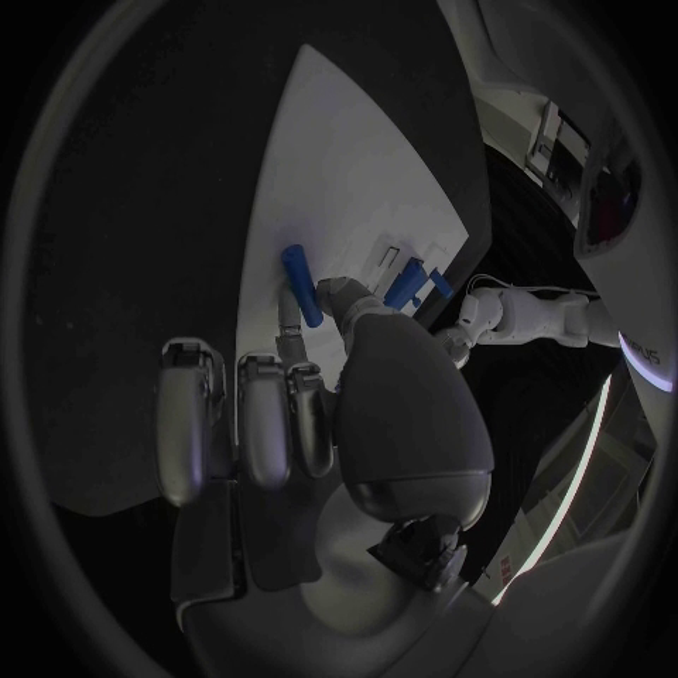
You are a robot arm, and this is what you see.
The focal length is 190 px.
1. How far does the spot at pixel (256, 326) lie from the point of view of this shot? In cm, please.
Somewhere near 14.2 cm.
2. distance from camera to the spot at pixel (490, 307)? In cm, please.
Roughly 36.8 cm.
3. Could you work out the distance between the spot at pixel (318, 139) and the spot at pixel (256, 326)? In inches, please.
4.4 in
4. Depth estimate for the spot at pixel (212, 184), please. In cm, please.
It's roughly 6.7 cm from the lens.
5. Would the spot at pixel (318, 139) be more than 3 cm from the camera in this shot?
yes
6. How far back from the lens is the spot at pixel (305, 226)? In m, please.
About 0.111 m.
